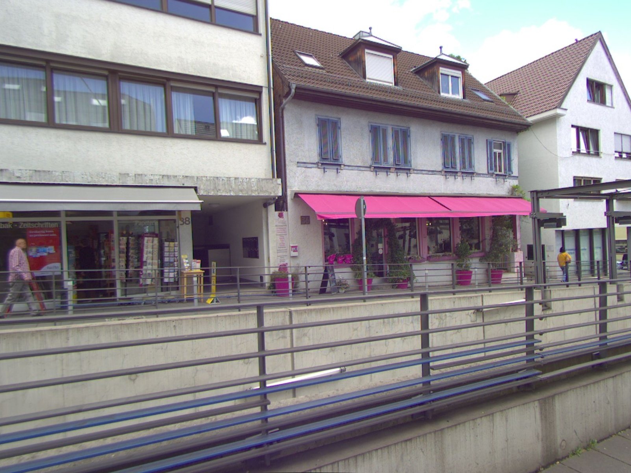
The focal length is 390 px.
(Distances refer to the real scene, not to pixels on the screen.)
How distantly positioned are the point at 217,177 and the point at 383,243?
7.06 m

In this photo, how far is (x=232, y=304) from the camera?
10127 millimetres

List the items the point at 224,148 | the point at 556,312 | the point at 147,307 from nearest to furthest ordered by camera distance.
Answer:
the point at 556,312
the point at 147,307
the point at 224,148

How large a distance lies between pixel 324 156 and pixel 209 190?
463 cm

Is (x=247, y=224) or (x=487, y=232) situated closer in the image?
(x=247, y=224)

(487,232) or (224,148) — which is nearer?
(224,148)

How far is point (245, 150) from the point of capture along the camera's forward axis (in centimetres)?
1227

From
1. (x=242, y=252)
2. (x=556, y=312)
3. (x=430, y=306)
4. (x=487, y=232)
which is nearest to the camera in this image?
(x=430, y=306)

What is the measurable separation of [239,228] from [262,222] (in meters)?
2.22

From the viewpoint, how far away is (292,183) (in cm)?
1315

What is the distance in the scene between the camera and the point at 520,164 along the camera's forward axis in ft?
72.5

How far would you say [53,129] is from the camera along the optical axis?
9763mm

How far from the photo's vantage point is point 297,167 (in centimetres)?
1326

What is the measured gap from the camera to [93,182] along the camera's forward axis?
926 cm

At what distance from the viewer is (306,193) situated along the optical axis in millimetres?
12901

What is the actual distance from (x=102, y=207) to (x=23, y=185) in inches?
66.3

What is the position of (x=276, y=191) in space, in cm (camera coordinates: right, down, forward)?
(-120, -131, 1174)

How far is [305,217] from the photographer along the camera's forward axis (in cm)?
1330

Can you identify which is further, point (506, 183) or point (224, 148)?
point (506, 183)

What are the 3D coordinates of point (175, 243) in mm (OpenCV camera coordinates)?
(-4057, 185, 11194)

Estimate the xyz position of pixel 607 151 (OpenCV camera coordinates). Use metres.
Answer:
(17.23, -4.84, 23.14)

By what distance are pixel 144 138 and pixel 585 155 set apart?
22.9 m

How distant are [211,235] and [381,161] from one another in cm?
850
